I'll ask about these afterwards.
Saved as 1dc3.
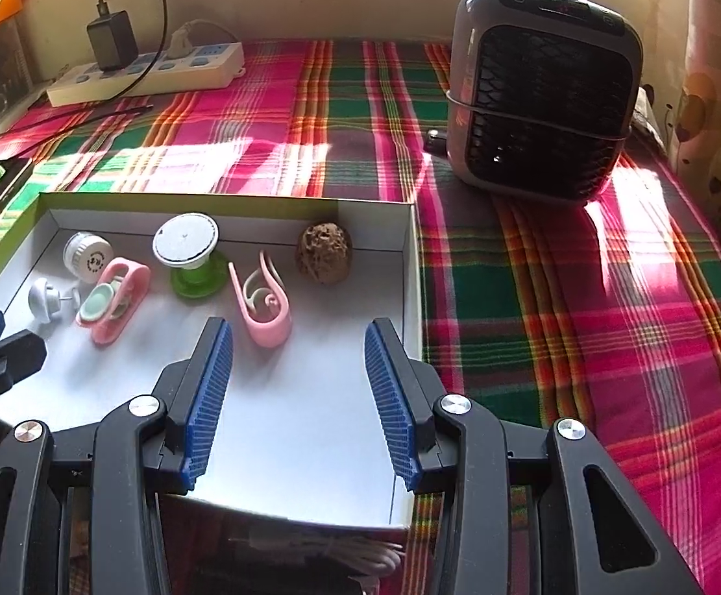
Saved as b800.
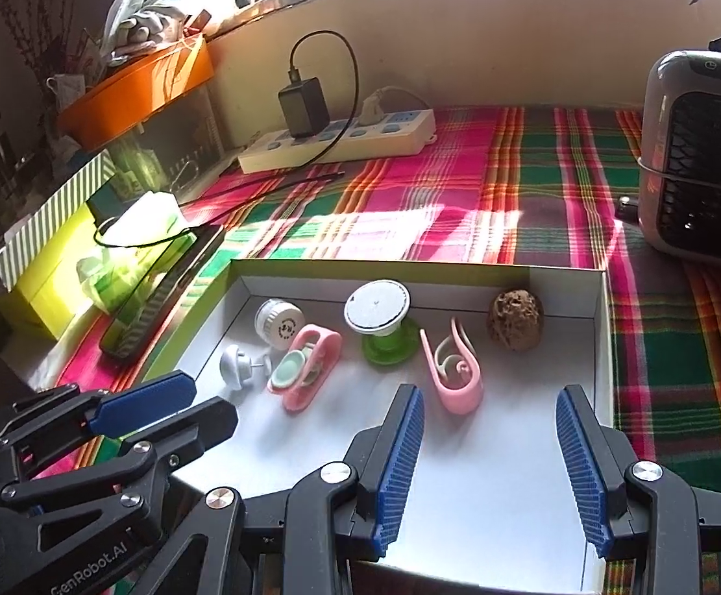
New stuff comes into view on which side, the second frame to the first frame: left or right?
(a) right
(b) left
a
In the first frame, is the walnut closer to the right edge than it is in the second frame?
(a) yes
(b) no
b
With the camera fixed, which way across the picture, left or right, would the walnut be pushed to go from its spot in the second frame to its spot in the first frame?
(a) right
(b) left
b
